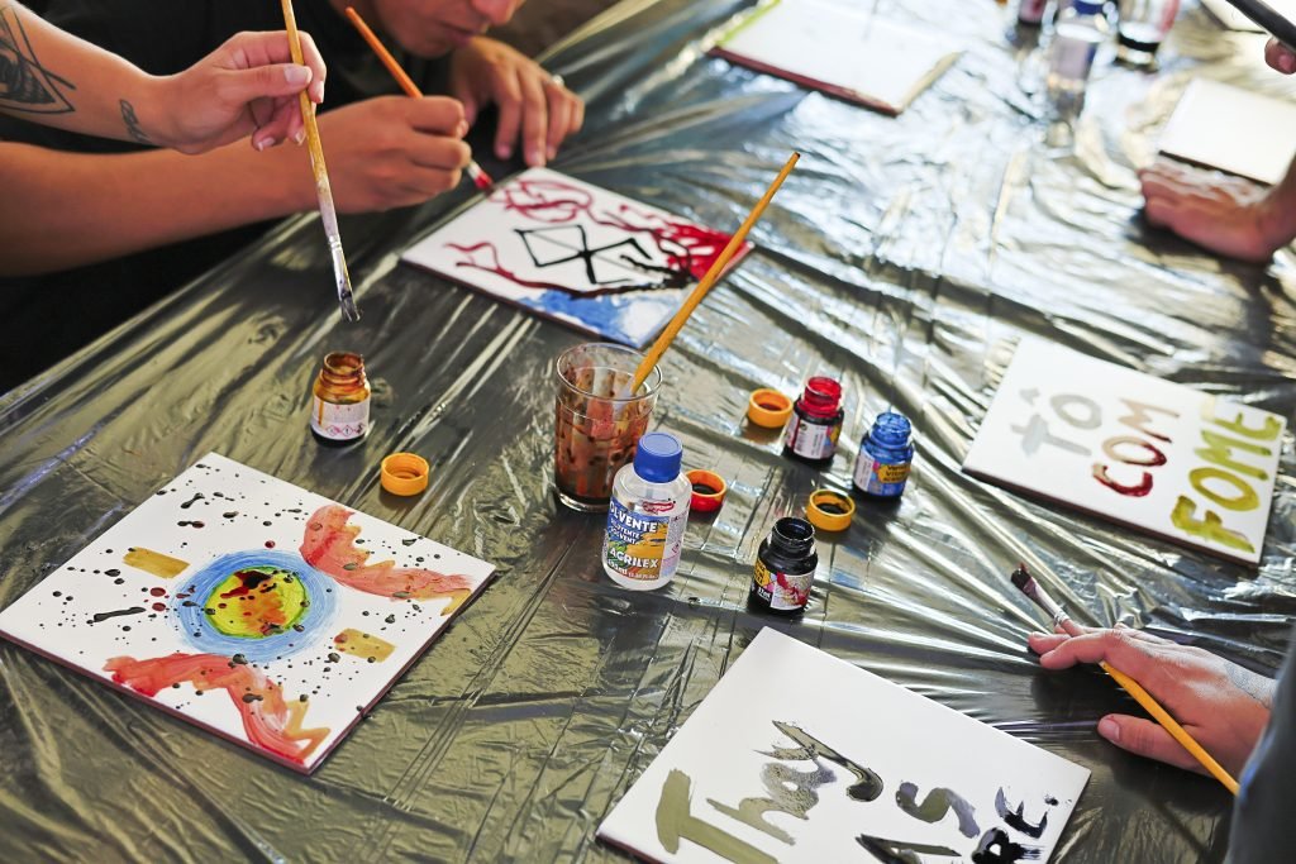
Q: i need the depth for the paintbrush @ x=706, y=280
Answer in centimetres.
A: 115.7 cm.
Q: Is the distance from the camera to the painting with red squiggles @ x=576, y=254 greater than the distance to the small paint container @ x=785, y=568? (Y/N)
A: Y.
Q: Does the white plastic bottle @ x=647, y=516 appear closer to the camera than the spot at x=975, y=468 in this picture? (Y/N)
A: Y.
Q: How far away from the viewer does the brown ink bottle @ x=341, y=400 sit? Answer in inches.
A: 47.1 in.
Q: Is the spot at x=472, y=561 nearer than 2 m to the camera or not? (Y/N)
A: Y.
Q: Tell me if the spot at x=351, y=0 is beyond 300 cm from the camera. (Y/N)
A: N.
